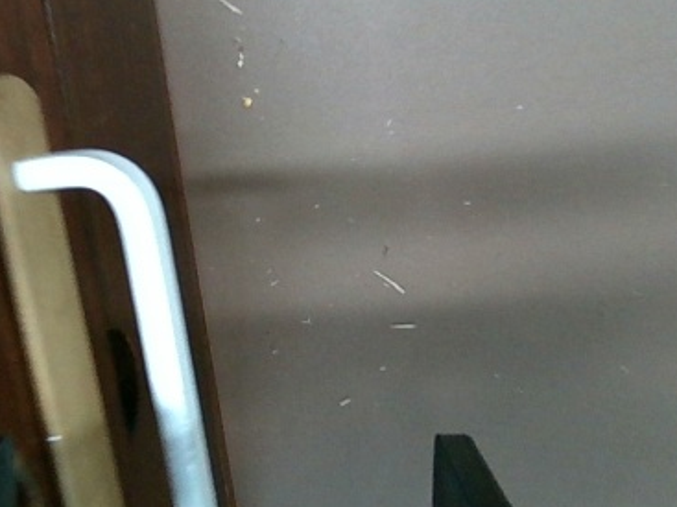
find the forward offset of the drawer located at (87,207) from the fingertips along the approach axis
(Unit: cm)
5.5 cm.
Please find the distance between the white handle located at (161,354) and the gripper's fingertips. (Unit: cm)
3.2 cm.
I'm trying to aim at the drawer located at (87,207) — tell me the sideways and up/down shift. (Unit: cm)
4.4 cm left / 5.4 cm up.
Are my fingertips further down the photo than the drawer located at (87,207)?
Yes.
